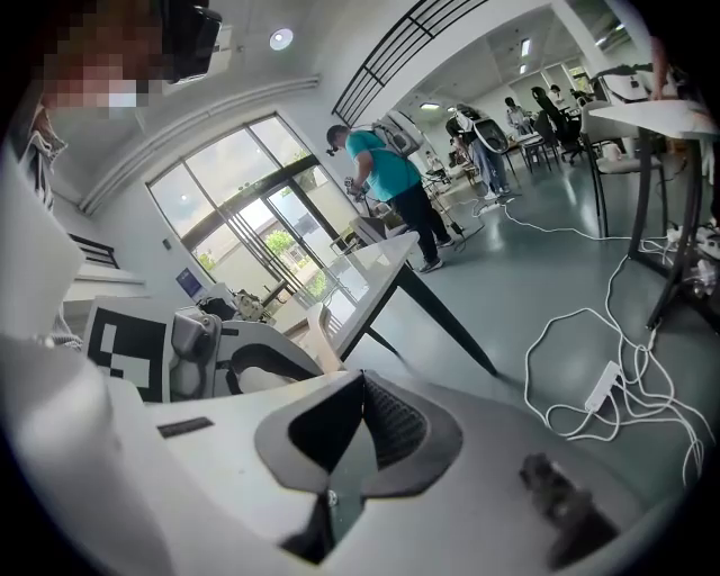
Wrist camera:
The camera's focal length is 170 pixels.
<question>Checking: how far is the point at <329, 205> from the point at <294, 243> (metres)?</question>
<answer>about 1.33 m</answer>
<question>How far is the point at <218, 232> from me, looking through this camera (metres)?</question>
<answer>about 2.70 m</answer>
<question>Report the depth value at the point at <230, 377>. (Unit: metres)</question>
<answer>about 0.11 m</answer>
<question>Now determine: the point at <294, 243> or the point at <448, 375>, which is farther from the camera?</question>
<answer>the point at <294, 243></answer>
<question>What depth would a depth sensor at the camera report for the point at <288, 165> (metres)?</question>
<answer>about 3.33 m</answer>
<question>What's the distance to the point at <329, 205> from the camera position (metres)?</question>
<answer>about 3.94 m</answer>
<question>If I'm looking through this camera, how far away is the point at <251, 216> (metres)?</question>
<answer>about 3.04 m</answer>
<question>I want to know how far the point at <218, 232> is from the point at <288, 165>. (Unit: metres)</question>
<answer>about 2.19 m</answer>
